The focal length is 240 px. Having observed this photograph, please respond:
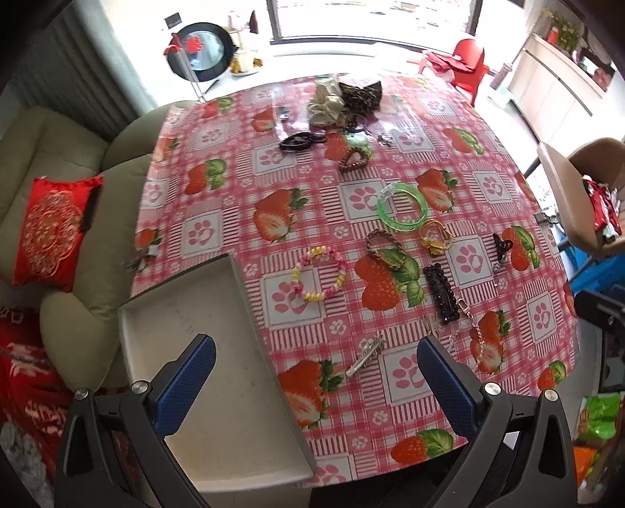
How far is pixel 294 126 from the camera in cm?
41.2

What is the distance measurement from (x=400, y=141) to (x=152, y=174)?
1.625 ft

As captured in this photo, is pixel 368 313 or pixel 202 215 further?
pixel 202 215

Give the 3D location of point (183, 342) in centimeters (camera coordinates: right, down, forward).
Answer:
(-18.0, 10.3, 28.5)

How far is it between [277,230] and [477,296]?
29.8 cm

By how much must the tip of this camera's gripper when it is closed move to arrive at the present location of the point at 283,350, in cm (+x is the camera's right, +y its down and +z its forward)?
(-3.8, 6.7, 15.1)

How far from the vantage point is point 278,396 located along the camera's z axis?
0.845 ft

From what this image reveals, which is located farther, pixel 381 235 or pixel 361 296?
pixel 381 235

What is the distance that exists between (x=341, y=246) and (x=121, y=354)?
65.2 centimetres

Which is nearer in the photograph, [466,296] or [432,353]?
[432,353]

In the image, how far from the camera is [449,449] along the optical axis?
213 mm

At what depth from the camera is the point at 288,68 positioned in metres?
1.544

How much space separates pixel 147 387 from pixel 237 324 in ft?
0.759

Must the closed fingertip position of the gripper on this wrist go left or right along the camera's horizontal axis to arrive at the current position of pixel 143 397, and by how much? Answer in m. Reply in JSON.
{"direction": "left", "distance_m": 0.060}

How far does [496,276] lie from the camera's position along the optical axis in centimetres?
28.8

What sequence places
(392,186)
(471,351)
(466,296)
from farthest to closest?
(392,186) > (466,296) > (471,351)

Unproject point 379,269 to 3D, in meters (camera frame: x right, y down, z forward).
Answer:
(0.084, 0.004, 0.306)

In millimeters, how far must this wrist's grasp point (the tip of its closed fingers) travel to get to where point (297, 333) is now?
165

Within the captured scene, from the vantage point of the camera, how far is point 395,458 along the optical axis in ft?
0.725

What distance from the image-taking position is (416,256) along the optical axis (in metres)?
0.308

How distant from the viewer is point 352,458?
0.228m

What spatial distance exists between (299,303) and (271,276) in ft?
0.173

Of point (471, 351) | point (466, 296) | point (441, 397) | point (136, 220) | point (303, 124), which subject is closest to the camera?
point (441, 397)

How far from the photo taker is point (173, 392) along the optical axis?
70 mm

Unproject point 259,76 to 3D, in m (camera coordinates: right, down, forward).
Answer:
(-0.463, -1.598, 1.525)

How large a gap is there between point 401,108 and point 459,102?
201 millimetres

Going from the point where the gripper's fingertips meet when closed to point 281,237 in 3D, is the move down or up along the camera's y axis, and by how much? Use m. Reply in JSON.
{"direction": "up", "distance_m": 0.076}
